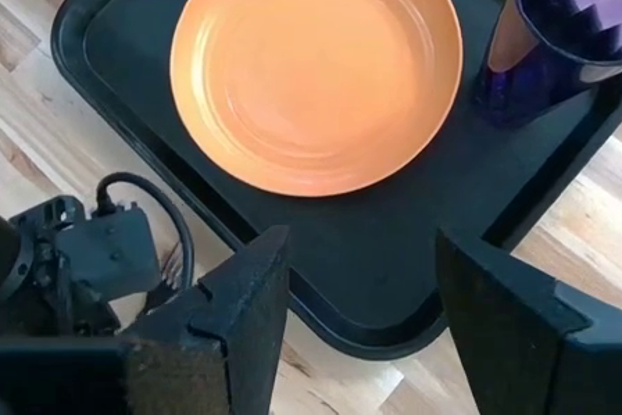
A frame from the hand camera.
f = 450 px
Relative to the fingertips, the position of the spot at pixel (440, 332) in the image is lower.
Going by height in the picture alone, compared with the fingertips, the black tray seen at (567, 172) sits higher.
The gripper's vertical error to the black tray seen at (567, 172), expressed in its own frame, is 75 millimeters down.
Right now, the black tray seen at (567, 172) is 315 millimeters from the gripper tips.
